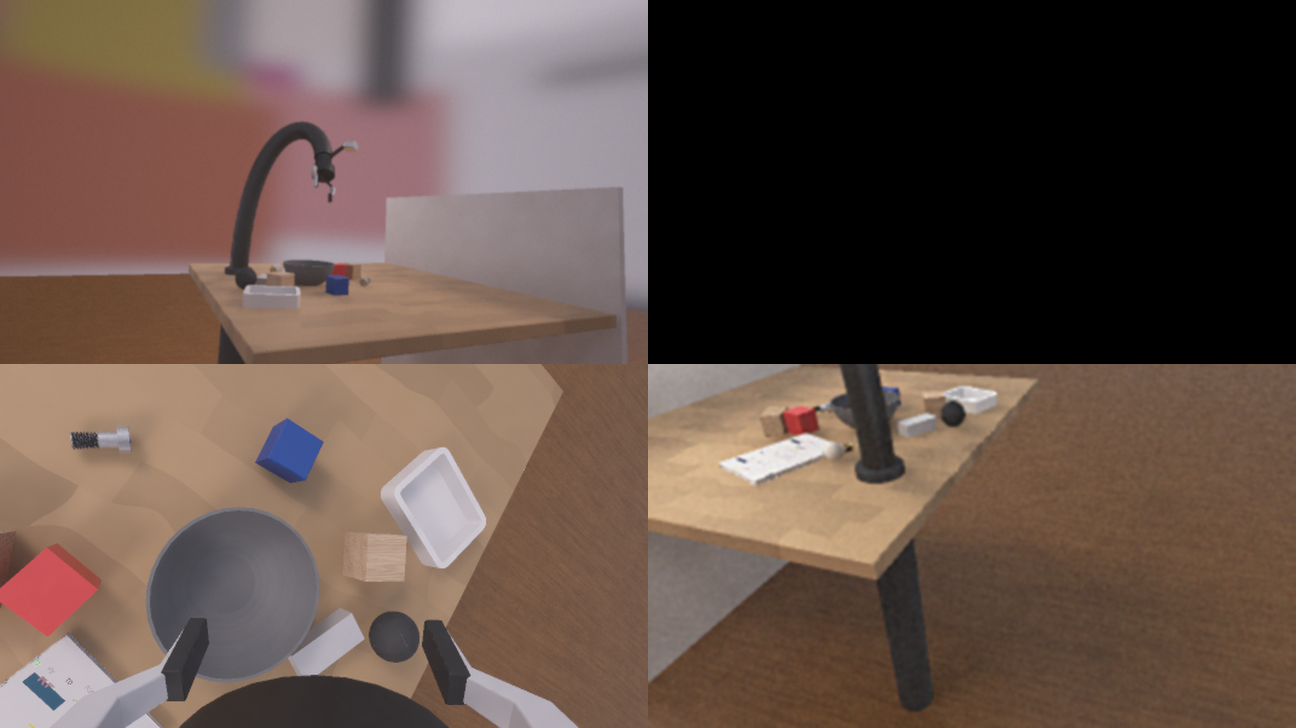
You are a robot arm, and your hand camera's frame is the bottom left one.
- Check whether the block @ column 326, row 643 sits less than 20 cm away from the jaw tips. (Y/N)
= N
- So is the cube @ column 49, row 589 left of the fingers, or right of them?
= left
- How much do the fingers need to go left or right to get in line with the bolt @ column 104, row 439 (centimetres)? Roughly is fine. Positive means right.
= -18
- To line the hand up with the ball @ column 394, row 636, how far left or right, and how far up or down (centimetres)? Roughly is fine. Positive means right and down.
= (+9, +16)
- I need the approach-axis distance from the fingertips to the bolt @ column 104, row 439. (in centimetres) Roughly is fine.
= 21
